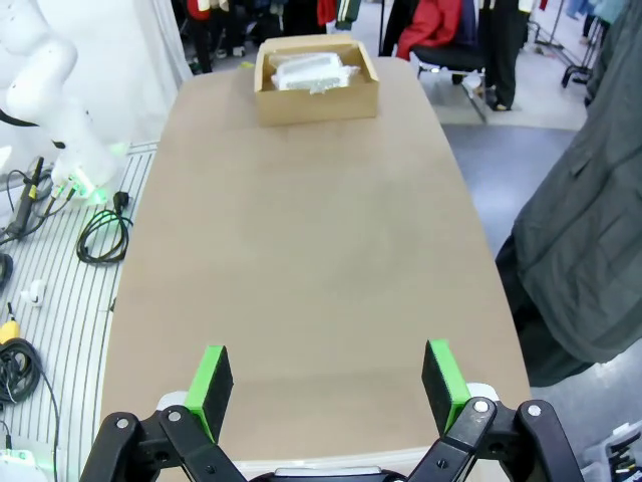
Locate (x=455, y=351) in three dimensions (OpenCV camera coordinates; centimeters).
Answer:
(17.9, 13.8, 45.2)

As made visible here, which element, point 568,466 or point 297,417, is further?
point 297,417

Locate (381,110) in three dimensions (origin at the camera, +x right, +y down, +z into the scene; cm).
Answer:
(12.8, -29.3, 73.7)

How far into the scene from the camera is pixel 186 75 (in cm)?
206.2

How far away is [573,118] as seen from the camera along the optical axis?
7.348 feet

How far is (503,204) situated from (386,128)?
4.487 feet

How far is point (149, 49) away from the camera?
153.8 cm

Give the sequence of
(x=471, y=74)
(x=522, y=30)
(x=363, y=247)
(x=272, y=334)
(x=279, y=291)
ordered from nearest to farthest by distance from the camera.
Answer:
(x=272, y=334), (x=279, y=291), (x=363, y=247), (x=522, y=30), (x=471, y=74)

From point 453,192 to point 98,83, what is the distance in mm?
1908

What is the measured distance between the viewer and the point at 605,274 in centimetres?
40.1

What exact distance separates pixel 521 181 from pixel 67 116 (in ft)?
6.980

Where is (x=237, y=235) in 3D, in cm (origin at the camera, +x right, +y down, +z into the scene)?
(-13.4, -2.1, 57.3)

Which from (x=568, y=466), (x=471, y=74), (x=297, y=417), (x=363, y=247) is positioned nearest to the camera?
(x=568, y=466)

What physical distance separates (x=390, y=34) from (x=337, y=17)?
0.749 metres

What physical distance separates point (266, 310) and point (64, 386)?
475 millimetres

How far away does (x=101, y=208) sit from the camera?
80.2 cm

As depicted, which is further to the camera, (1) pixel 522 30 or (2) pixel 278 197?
(1) pixel 522 30

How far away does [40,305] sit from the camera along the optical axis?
661 millimetres

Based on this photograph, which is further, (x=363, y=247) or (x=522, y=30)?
(x=522, y=30)

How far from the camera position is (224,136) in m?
0.714

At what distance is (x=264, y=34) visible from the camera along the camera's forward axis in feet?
8.539

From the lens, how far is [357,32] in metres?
2.823

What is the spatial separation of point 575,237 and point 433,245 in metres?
0.226
